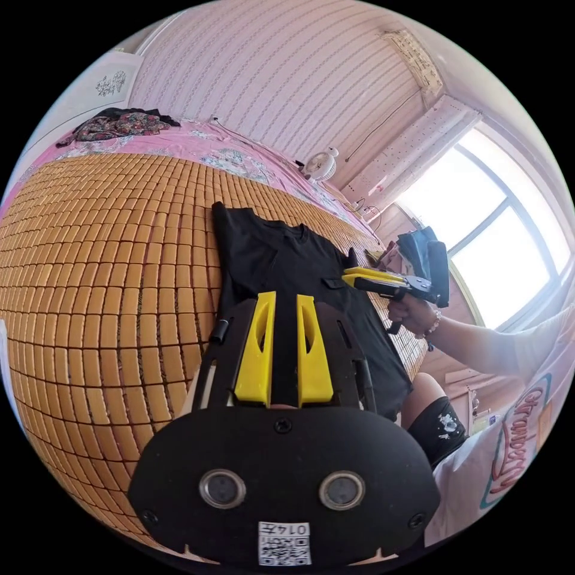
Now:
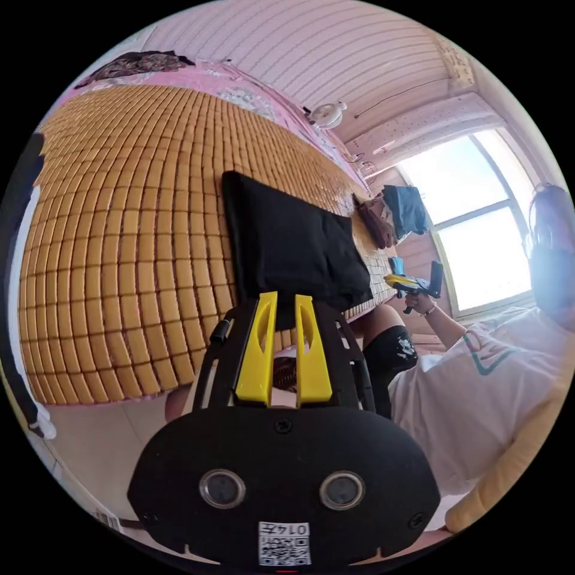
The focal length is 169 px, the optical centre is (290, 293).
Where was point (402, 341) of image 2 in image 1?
[444, 416]
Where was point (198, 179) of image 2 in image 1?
[170, 316]
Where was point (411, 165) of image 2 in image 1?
[409, 197]
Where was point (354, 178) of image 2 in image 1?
[360, 228]
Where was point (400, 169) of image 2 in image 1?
[400, 204]
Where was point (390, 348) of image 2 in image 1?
[432, 428]
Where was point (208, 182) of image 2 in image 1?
[184, 317]
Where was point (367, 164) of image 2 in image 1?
[368, 208]
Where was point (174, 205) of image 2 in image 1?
[142, 375]
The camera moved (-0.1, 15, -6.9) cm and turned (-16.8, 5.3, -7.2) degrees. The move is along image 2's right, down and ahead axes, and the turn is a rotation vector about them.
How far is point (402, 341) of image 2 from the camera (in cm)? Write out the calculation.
Match in image 1: (444, 416)
Lens distortion: too large to triangulate
Depth by eye ≈ 50.0 cm
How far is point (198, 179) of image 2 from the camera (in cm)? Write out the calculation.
Match in image 1: (170, 316)
Lens distortion: too large to triangulate
Depth by eye ≈ 22.0 cm
